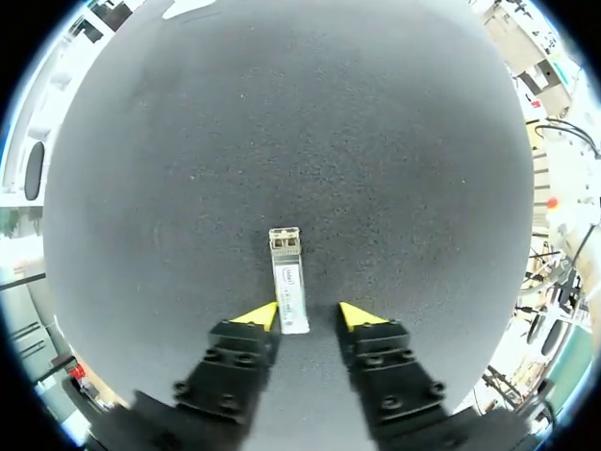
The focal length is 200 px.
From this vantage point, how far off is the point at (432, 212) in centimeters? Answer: 9.5 cm
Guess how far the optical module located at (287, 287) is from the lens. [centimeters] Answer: 9.1 cm
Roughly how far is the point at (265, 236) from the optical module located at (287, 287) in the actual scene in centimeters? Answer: 2.7 cm
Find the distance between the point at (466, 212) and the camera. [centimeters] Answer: 9.4 cm
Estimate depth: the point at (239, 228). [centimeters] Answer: 9.8 cm
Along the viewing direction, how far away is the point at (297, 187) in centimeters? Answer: 9.7 cm
